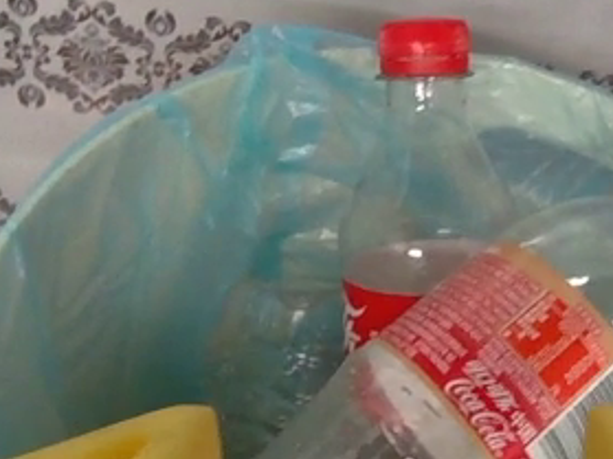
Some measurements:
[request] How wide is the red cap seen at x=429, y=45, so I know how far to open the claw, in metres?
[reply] It's about 0.018 metres across.
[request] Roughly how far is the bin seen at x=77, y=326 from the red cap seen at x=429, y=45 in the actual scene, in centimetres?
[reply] About 13.5 centimetres, straight-line.
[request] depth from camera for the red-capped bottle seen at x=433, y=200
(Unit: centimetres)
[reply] Depth: 32.5 centimetres.
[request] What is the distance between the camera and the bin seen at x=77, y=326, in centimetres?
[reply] Depth: 25.3 centimetres.
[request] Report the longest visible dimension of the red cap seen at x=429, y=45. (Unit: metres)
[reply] around 0.029 metres
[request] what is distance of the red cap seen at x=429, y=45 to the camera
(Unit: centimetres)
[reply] Roughly 27.0 centimetres from the viewpoint.
